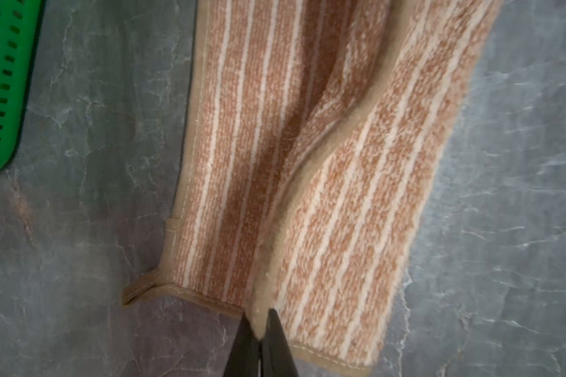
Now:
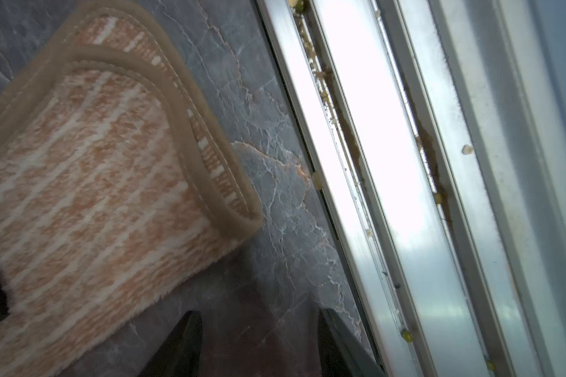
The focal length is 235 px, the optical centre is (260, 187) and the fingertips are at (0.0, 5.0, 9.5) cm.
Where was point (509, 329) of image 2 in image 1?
out of view
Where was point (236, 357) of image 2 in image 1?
[495, 242]
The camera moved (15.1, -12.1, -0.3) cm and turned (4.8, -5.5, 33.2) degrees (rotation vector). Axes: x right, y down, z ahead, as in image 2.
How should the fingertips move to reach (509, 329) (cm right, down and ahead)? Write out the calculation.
In image 1: out of view, so can't triangulate
Estimated depth ≈ 9.8 cm
Right of the camera ≈ 10.4 cm
Down from the camera ≈ 5.6 cm
From the fingertips = (right, down, depth) − fingertips = (10.4, 5.6, 9.8) − (0.0, 5.0, 9.5) = (10.4, 0.6, 0.3) cm
If I closed now, would that point be between the fingertips? no
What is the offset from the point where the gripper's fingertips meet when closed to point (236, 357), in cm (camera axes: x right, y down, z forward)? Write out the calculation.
In image 1: (495, 242)
Lens distortion: small
With the camera's turn undone = (495, 242) rotated by (-4.8, 5.5, -33.2) degrees = (540, 108)
Parallax in x = 540 − 236 = 304 px
Pixels from centre = 540 − 260 = 280 px
Depth = (focal length × move right − pixels from centre × move ahead) ÷ parallax = (235 × 15.1 − 280 × (-0.3)) ÷ 304 = (3548.5 − (-84)) ÷ 304 = 3632.5 ÷ 304 = 11.9 cm
Right of the camera ≈ -1.2 cm
Down from the camera ≈ 8.1 cm
From the fingertips = (right, down, depth) − fingertips = (-1.2, 8.1, 11.9) − (0.0, 5.0, 9.5) = (-1.2, 3.1, 2.4) cm
If I closed now, would that point be between the fingertips? no
